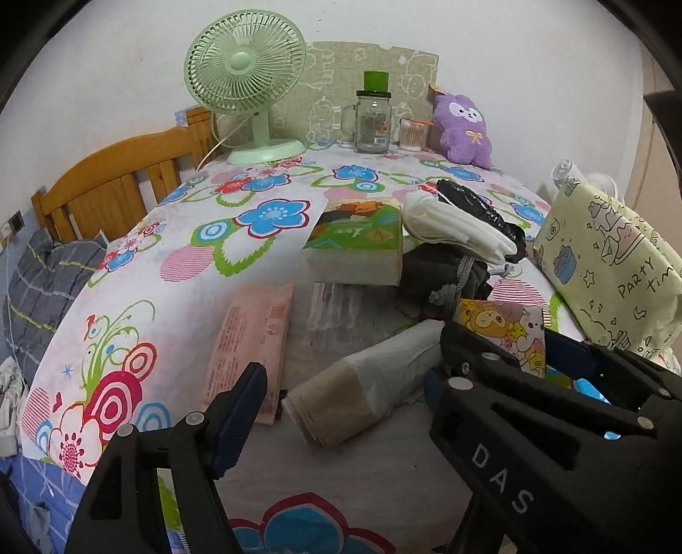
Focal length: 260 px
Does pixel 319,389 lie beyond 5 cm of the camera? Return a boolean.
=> true
